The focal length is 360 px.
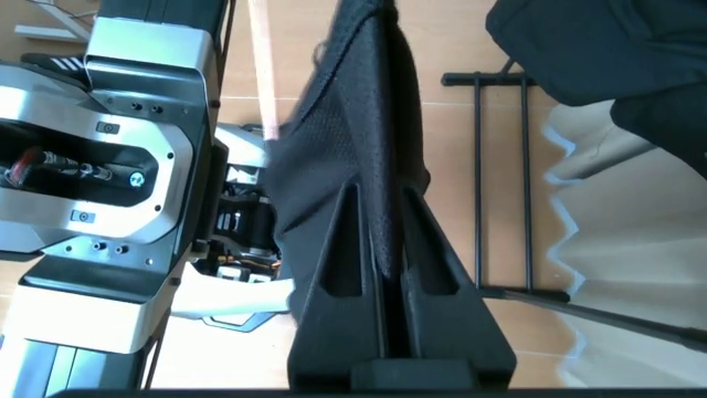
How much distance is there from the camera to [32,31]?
150.3 centimetres

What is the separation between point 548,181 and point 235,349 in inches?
50.19

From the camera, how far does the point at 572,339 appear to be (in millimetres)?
1161

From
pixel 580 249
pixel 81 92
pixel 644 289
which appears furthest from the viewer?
pixel 580 249

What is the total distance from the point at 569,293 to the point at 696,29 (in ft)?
3.16

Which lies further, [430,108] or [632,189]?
[430,108]

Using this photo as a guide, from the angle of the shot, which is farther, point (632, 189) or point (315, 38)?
point (315, 38)

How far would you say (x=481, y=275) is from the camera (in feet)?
3.99

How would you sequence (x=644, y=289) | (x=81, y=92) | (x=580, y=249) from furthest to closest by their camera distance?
(x=580, y=249)
(x=644, y=289)
(x=81, y=92)

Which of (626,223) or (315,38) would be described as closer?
(626,223)

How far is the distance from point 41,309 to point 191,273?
2.288 feet

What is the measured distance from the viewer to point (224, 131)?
104.7cm

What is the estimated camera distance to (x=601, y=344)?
1.02 m

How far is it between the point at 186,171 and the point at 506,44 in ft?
1.94

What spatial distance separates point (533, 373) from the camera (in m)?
1.16

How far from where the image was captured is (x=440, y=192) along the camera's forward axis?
4.196 ft

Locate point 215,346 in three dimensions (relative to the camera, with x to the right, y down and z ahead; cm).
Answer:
(-49.0, 54.4, 129.8)

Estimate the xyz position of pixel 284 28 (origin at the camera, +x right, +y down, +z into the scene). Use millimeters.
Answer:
(-242, -638, 1325)

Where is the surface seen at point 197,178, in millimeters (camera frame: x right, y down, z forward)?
(-187, -25, 437)

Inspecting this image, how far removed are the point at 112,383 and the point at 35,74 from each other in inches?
13.89

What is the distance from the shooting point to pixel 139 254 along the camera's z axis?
42.0 centimetres

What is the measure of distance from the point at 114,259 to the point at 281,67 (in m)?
1.05

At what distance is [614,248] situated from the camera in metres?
0.92
